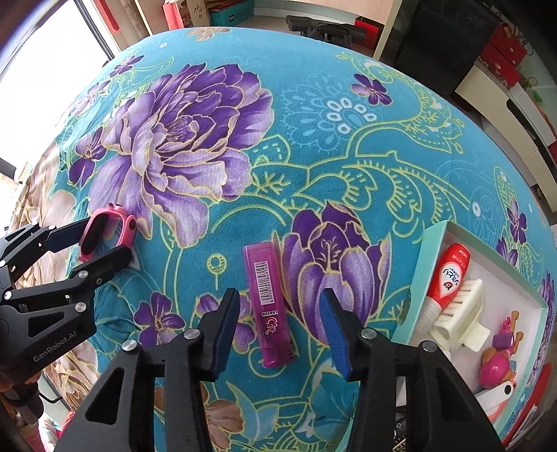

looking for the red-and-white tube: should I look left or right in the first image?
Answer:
right
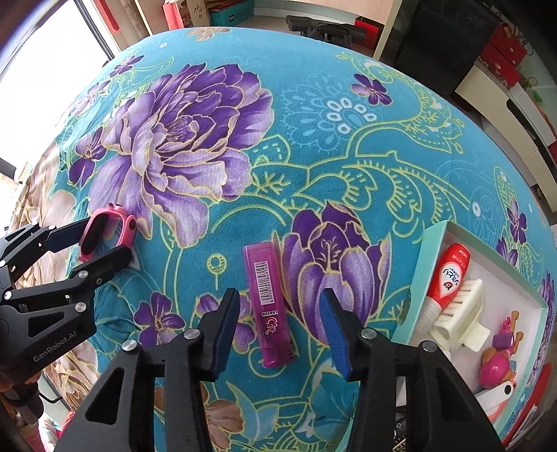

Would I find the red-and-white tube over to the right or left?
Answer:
right
